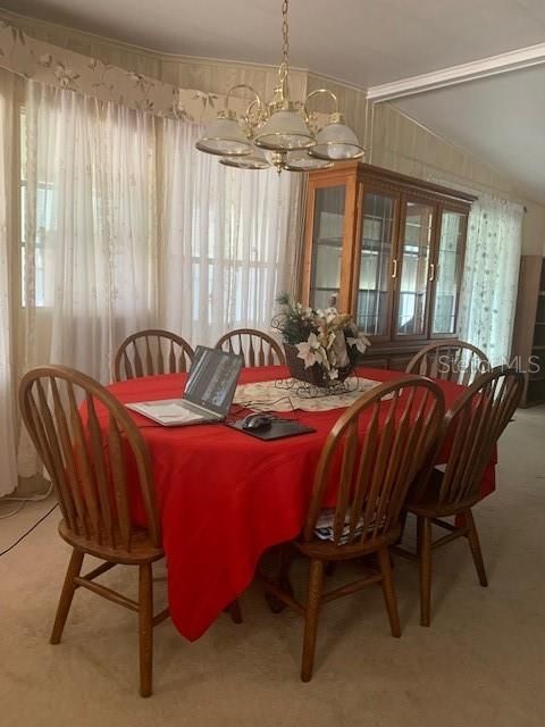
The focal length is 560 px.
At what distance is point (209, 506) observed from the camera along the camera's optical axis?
5.15 feet

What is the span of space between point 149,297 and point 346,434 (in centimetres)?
184

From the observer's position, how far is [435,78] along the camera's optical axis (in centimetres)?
341

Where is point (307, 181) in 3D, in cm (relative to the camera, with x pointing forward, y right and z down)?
(366, 23, -118)

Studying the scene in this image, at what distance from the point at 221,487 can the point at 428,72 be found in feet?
9.82

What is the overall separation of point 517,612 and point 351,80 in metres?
3.15

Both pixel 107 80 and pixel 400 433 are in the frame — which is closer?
pixel 400 433

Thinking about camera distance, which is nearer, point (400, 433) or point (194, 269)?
point (400, 433)

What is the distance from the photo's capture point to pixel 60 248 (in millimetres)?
2793

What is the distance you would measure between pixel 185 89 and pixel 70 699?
289 cm

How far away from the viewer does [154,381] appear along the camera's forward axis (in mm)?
2377

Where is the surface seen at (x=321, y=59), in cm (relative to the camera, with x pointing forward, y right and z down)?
(327, 29, -176)

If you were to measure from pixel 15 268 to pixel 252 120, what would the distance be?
1.38m

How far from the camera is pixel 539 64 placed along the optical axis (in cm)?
302

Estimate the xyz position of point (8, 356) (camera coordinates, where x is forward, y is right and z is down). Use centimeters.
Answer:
(271, -127, -4)

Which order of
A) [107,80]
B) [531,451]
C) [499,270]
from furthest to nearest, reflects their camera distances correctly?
[499,270]
[531,451]
[107,80]

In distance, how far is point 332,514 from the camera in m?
1.79

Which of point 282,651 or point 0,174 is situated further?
point 0,174

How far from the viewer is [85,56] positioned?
9.09ft

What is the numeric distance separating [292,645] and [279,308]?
2215 mm

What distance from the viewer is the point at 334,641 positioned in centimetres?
191

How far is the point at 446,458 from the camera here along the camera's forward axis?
6.97ft

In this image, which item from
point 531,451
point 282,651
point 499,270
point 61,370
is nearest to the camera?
point 61,370
